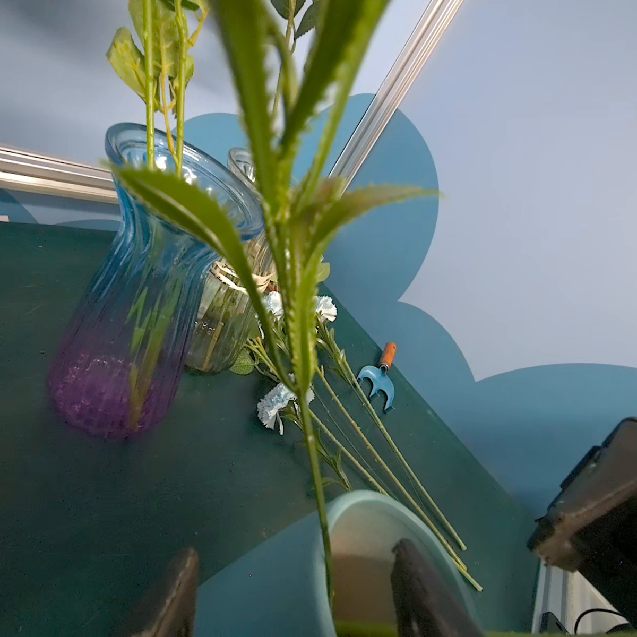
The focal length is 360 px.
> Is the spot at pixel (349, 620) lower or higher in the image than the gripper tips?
Lower.
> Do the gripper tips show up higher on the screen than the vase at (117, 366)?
No.
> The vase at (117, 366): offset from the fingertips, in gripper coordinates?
Left by 13.2 cm, down by 4.6 cm and forward by 16.6 cm.
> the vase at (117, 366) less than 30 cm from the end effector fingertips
Yes.
